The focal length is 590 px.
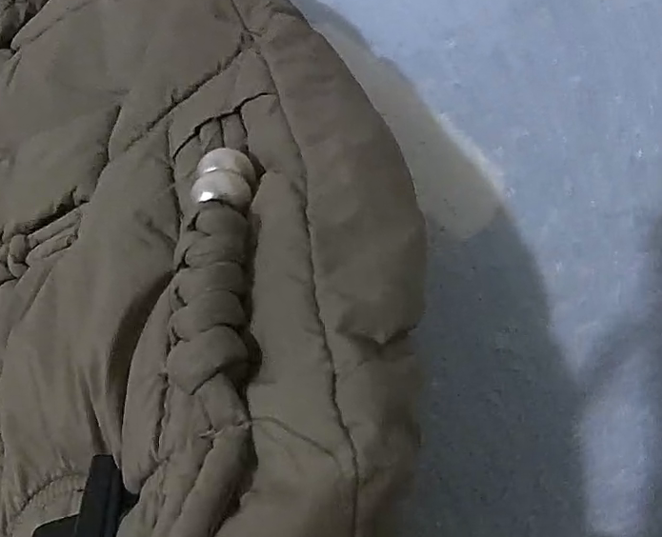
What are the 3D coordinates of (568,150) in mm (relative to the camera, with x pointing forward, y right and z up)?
(145, 65, 31)

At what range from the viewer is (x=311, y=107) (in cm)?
13.0

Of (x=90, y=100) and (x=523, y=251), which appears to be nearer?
(x=523, y=251)

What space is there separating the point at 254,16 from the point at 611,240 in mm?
113

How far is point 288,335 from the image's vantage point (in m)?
0.096

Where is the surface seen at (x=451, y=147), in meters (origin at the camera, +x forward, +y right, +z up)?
(0.159, 0.034, 0.033)

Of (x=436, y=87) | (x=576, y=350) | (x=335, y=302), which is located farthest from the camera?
(x=436, y=87)

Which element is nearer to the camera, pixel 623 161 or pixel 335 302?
pixel 335 302

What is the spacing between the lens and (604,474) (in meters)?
0.107

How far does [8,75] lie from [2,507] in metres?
0.183

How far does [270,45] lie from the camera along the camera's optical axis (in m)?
0.148

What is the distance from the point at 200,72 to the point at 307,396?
10.3 centimetres

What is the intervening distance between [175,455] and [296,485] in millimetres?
20

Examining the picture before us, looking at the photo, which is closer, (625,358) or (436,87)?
(625,358)

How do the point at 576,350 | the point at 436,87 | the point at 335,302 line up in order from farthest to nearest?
1. the point at 436,87
2. the point at 576,350
3. the point at 335,302

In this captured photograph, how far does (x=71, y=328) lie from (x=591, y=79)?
15.6 centimetres

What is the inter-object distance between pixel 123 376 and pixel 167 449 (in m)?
0.031

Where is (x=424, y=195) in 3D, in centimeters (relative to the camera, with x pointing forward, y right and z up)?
(15.4, 2.5, 1.9)

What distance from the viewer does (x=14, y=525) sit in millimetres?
117

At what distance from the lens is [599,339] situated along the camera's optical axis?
0.396ft

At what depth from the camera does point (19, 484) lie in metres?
0.121

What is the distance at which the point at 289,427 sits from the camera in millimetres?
86

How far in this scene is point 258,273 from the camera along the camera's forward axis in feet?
0.344
